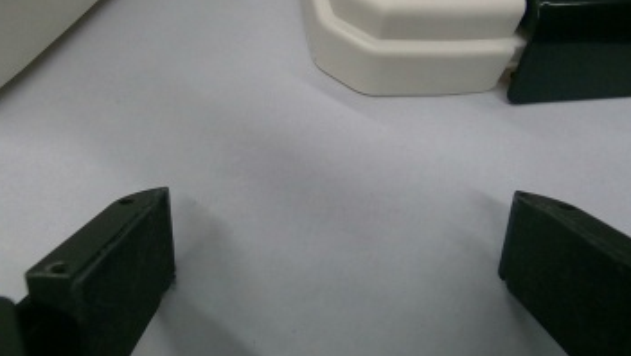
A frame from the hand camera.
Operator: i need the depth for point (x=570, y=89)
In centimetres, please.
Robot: 12.4 centimetres
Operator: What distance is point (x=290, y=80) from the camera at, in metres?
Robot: 0.129 metres
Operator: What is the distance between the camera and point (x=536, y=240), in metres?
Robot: 0.077 metres
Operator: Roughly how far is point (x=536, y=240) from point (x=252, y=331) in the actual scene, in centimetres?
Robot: 6.5 centimetres
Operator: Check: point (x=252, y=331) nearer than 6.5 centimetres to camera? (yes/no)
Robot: No
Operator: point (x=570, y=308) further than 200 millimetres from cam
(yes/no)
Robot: No
